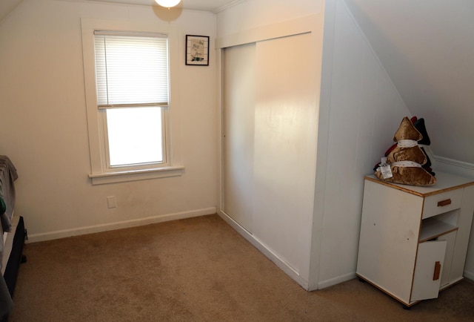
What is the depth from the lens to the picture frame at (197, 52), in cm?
371.9
